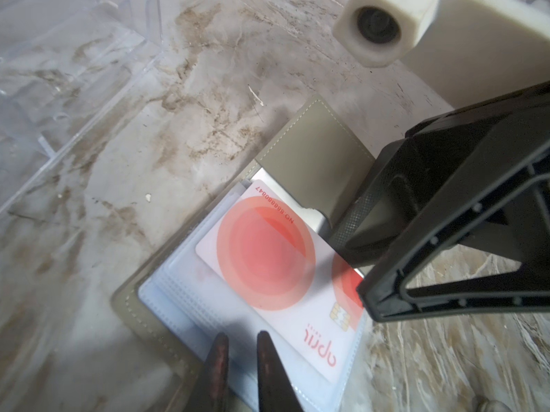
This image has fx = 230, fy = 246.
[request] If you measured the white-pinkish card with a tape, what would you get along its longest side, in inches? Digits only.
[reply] 3.4
